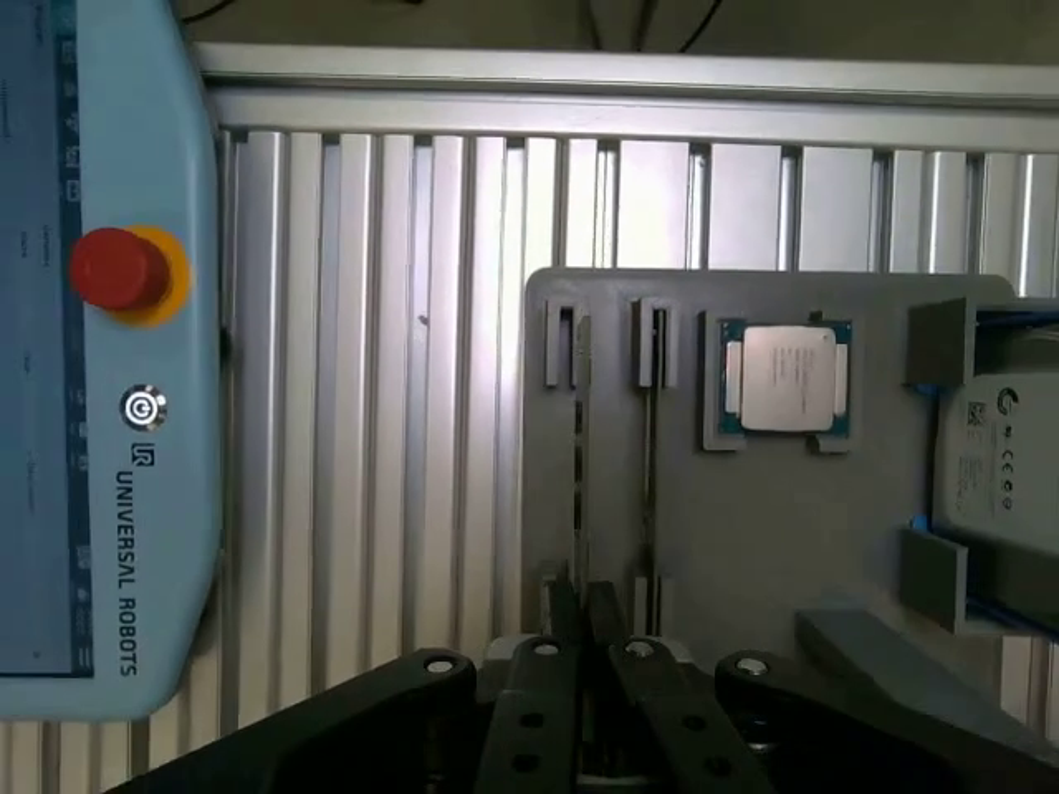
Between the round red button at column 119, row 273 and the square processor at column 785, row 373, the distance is 25 centimeters.
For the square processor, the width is 5 centimeters.
